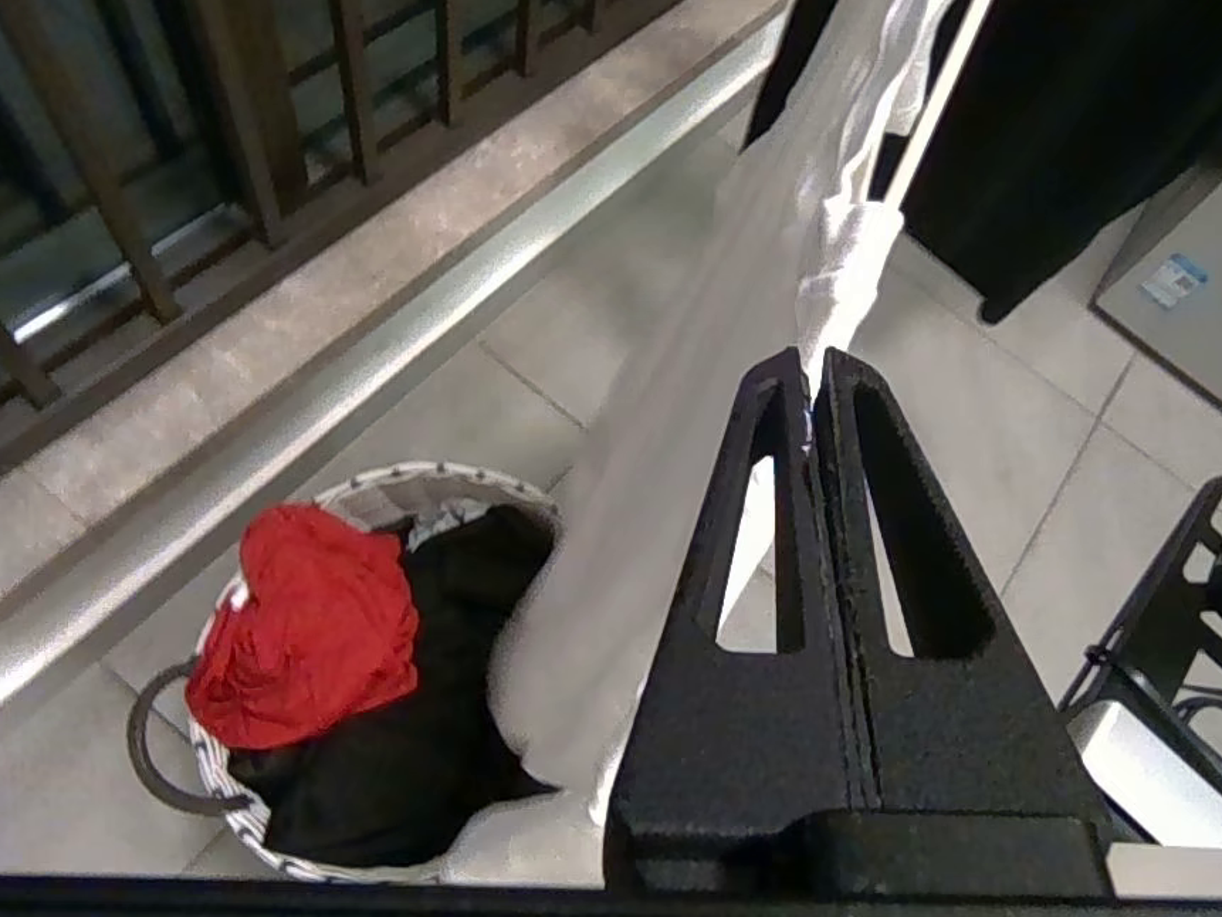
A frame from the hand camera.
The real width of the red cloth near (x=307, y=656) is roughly 175 millimetres.
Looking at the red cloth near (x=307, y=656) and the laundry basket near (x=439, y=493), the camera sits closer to the red cloth.
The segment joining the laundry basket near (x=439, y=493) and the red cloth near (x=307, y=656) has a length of 191 millimetres.
